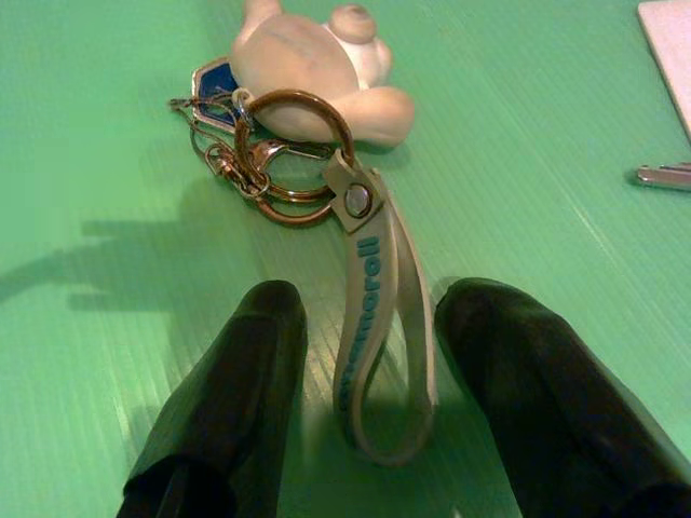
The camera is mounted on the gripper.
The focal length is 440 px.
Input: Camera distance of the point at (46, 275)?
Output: around 4.3 in
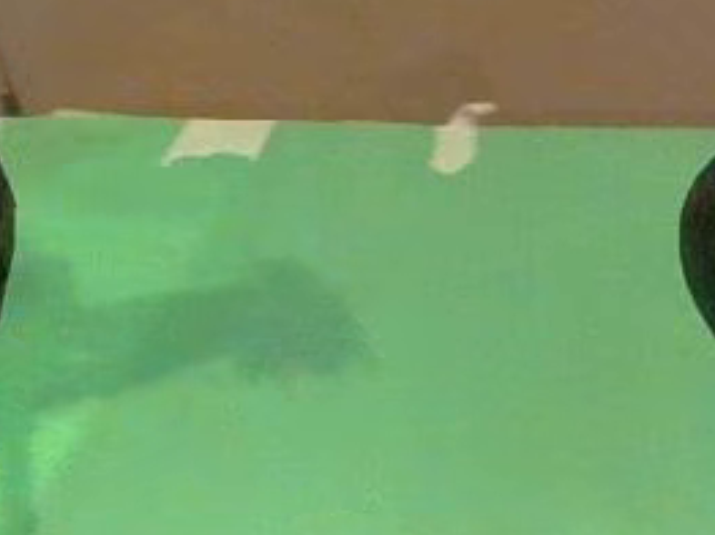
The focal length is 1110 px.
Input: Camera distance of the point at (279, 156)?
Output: around 19.8 in
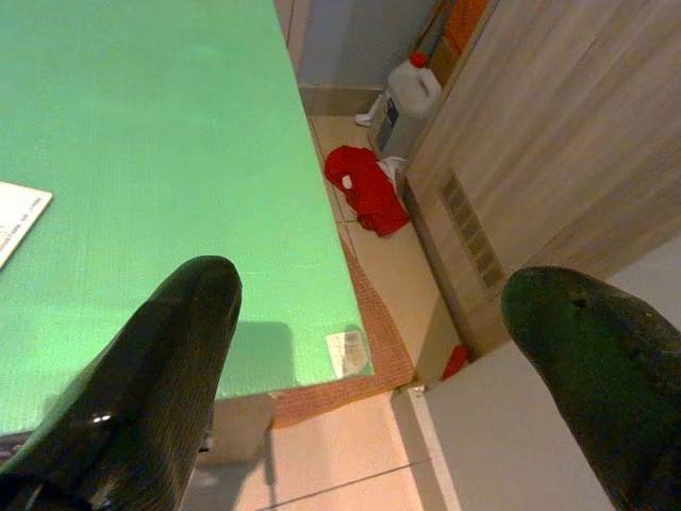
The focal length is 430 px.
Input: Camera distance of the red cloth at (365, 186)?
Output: around 39.1 in
